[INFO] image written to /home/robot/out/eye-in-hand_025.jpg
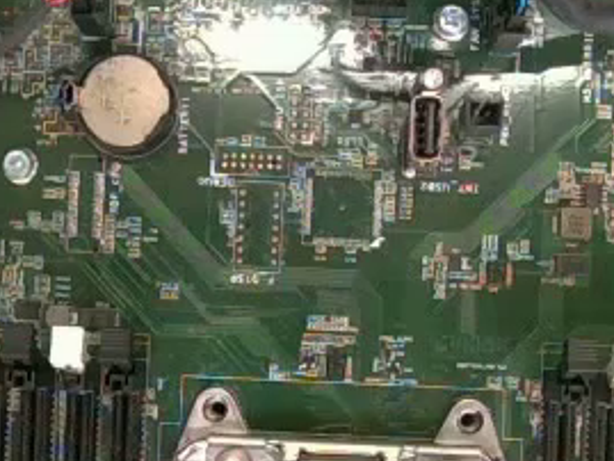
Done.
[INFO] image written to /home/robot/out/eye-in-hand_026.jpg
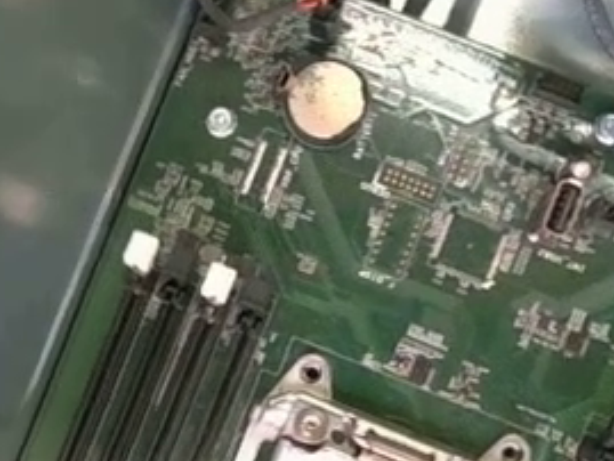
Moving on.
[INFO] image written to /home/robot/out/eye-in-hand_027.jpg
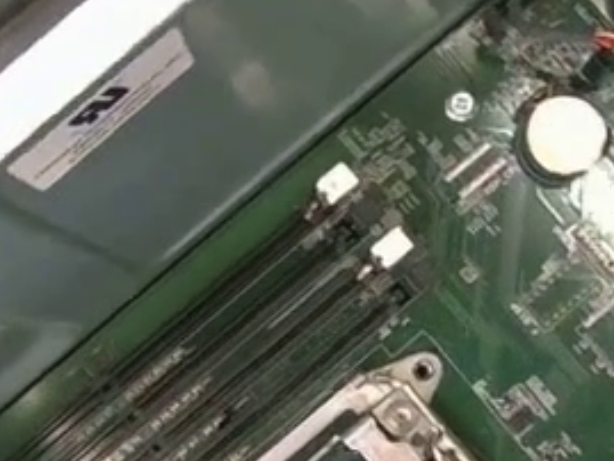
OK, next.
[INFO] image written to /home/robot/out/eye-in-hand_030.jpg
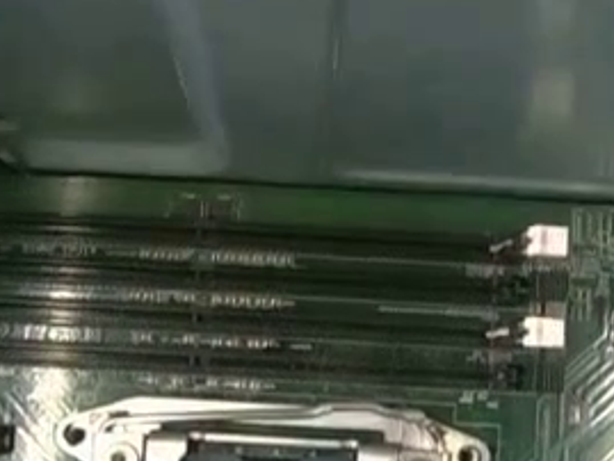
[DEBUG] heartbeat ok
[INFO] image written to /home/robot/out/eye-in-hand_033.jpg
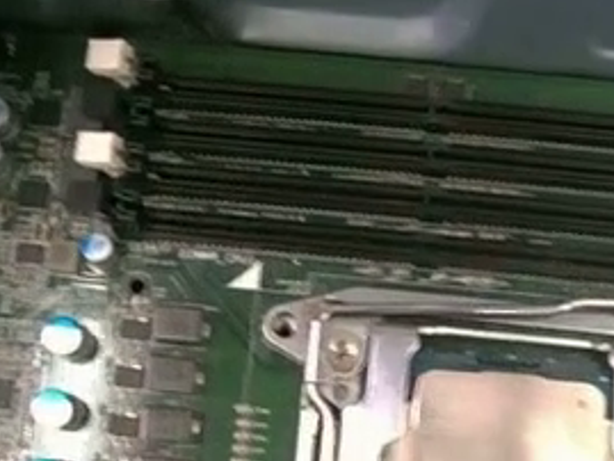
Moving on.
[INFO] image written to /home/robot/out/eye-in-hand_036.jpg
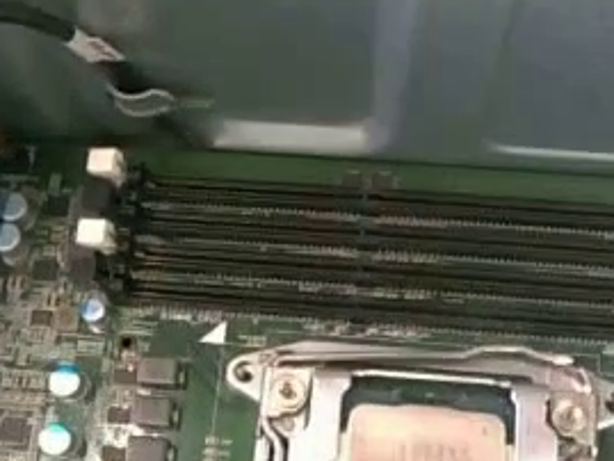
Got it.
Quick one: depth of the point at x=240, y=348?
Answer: Approximately 9.2 inches
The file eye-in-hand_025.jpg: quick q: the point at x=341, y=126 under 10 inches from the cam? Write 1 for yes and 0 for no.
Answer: 1
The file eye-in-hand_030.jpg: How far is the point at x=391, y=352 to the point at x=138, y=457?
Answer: Approximately 2.5 inches
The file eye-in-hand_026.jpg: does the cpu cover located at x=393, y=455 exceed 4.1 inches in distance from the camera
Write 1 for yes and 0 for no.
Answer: 1
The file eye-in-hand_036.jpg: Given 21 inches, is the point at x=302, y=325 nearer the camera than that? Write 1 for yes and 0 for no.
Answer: 1
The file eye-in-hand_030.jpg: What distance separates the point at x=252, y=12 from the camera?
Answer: Approximately 5.4 inches
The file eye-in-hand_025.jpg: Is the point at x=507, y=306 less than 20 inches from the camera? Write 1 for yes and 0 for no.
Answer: 1
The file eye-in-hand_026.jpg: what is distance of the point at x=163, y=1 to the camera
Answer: Approximately 8.8 inches
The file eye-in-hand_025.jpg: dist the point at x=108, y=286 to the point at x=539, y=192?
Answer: Approximately 3.8 inches
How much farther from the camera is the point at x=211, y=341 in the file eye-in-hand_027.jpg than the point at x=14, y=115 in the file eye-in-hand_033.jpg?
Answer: 1.2 inches
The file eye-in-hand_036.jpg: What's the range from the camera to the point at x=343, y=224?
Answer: Approximately 9.6 inches
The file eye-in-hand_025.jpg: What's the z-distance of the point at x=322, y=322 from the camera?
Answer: Approximately 7.9 inches
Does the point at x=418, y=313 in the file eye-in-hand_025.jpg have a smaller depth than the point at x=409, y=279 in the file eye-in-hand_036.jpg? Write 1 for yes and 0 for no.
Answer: 1
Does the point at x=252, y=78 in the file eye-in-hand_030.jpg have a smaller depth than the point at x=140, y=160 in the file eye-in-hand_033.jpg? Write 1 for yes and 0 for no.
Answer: 1
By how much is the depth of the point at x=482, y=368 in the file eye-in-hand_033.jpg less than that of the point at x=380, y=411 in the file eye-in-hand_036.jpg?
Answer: 1.3 inches
